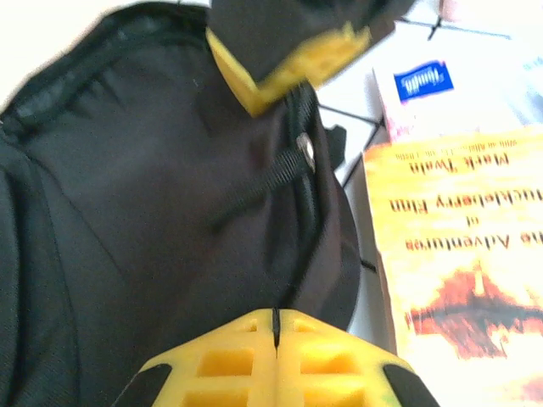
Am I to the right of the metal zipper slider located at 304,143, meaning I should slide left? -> no
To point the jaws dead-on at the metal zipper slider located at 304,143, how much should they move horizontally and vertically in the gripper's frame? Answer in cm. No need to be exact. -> 1 right; 4 up
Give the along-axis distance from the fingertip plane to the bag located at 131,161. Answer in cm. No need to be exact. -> 14
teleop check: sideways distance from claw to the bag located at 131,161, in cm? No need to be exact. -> 10 left
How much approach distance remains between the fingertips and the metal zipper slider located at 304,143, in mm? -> 60
